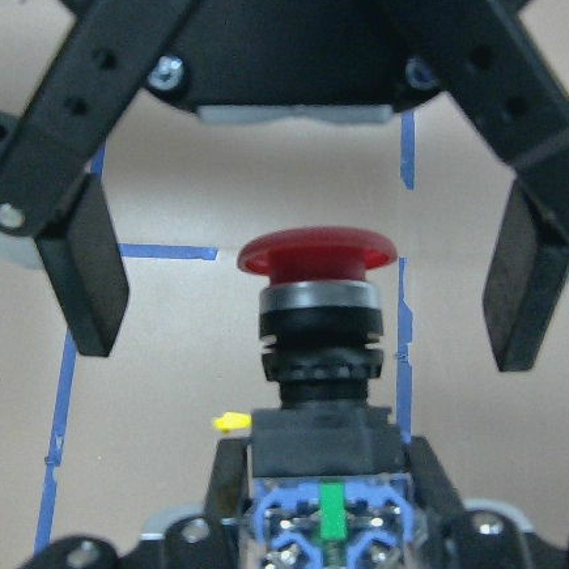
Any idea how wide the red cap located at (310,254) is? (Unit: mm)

Approximately 12mm

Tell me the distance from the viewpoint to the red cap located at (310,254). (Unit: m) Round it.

Approximately 0.14m

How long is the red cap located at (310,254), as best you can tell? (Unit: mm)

Approximately 38mm

